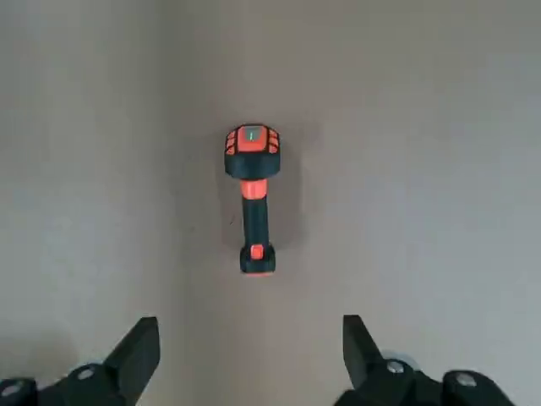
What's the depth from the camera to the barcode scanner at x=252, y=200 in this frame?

40.2 cm

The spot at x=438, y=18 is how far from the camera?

43.2 cm

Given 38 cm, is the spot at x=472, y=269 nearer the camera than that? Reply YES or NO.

NO

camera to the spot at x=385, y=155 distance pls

46.4 cm

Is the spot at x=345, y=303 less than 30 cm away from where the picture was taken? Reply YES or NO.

NO

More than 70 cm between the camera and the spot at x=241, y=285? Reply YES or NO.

NO

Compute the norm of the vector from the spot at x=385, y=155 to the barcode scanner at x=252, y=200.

20.7 cm

